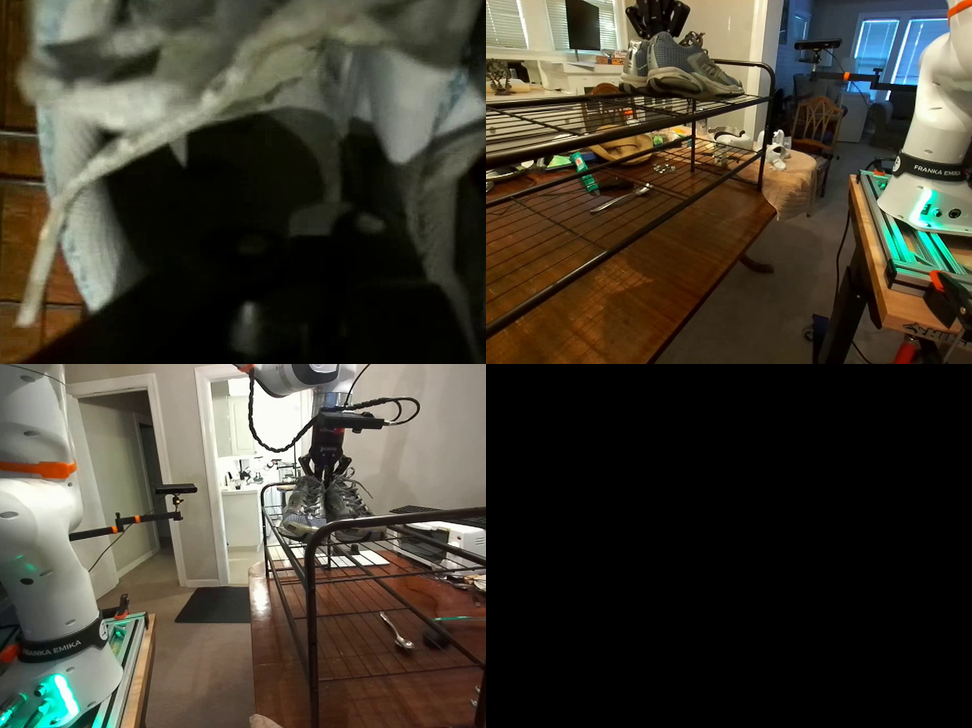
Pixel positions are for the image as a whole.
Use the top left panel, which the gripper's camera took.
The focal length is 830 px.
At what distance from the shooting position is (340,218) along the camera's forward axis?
0.441 ft

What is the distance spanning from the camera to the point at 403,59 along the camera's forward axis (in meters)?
0.14

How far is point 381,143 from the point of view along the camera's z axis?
0.490 feet

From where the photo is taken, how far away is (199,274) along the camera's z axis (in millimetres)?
114

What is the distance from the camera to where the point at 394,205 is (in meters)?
0.14

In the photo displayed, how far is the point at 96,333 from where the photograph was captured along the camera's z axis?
10.3cm
